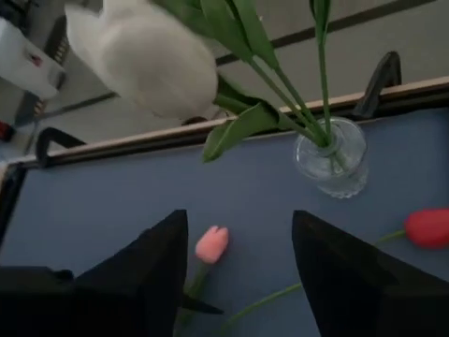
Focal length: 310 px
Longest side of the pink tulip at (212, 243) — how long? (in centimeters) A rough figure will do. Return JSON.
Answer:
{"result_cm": 5}
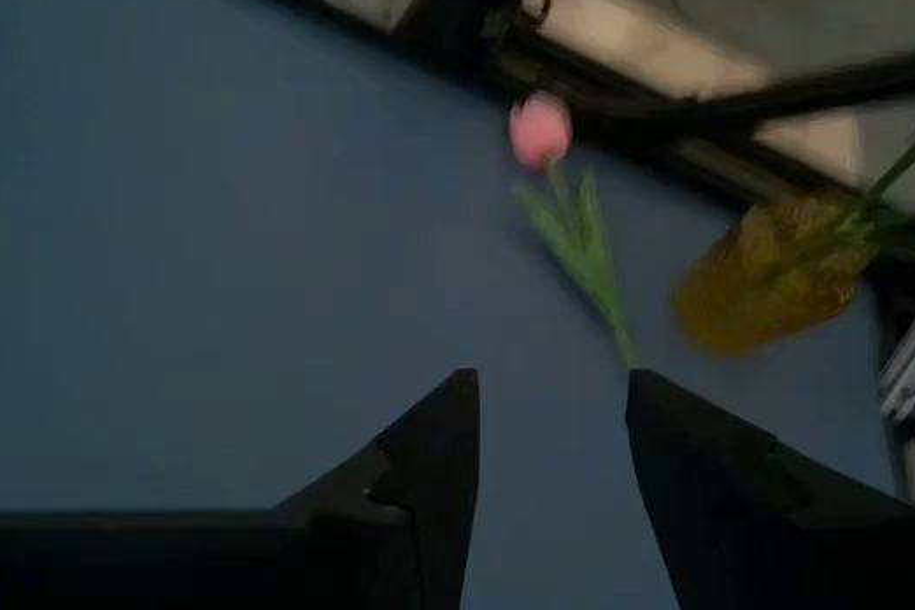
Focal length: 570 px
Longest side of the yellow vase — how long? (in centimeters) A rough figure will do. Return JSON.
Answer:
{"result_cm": 10}
